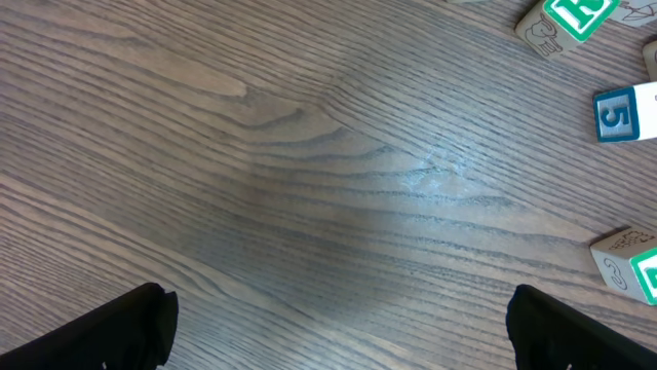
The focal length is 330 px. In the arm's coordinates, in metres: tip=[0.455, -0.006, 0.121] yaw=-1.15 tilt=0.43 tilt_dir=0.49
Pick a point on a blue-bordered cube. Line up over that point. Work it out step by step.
Blue-bordered cube: pixel (626, 106)
Going straight down, the gripper lands at: (334, 232)
Offset right in the image ≈ 0.162 m
Offset up in the image ≈ 0.078 m
Image right, in the arm's axes = (cos(yaw), sin(yaw)) = (cos(-1.15), sin(-1.15)) = (0.408, -0.913)
Image up, in the arm's axes = (-sin(yaw), cos(yaw)) = (0.913, 0.408)
Move = offset right * image right + offset up * image up = 0.162 * (0.408, -0.913) + 0.078 * (0.913, 0.408) = (0.137, -0.116) m
New position = tip + move = (0.455, -0.006) + (0.137, -0.116) = (0.592, -0.122) m
Distance to move = sqrt(0.137^2 + (-0.116)^2) = 0.180 m
Lined up to begin with (within 0.02 m)? 0.180 >= 0.02, so no
